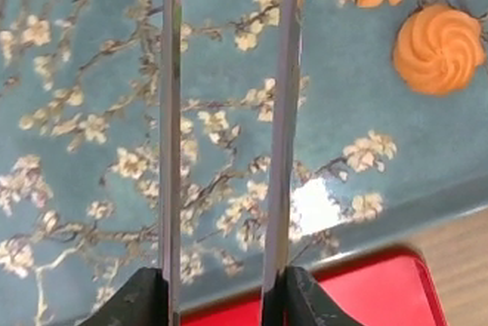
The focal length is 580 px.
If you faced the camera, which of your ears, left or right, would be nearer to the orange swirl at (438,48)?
left

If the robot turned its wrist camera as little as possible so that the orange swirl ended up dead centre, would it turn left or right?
right

